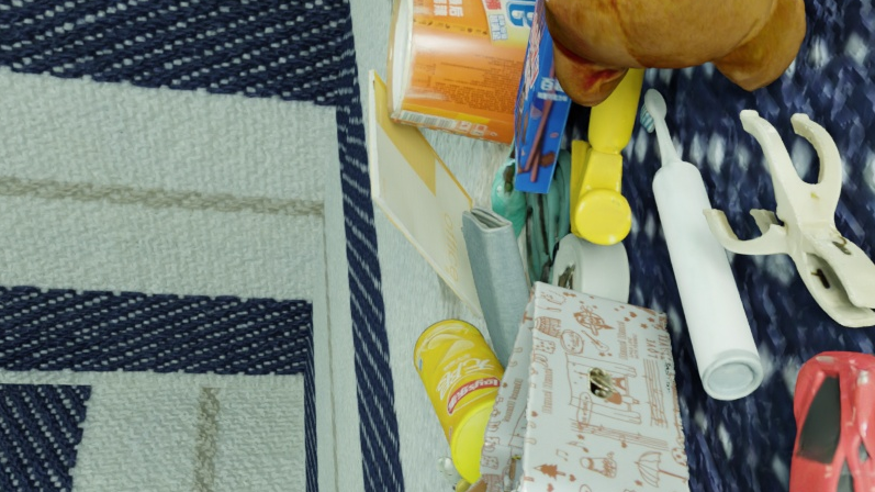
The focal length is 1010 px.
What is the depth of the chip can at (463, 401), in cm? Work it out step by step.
Opposite edges: (423, 331), (479, 477)
Physical size across the line of sight ≈ 12.9 cm
Size in pixels = √((479 - 423)² + (477 - 331)²) = 156 px
Distance from the camera = focal length × physical size / size in pixels = 1010 × 12.9 / 156 = 83.5 cm
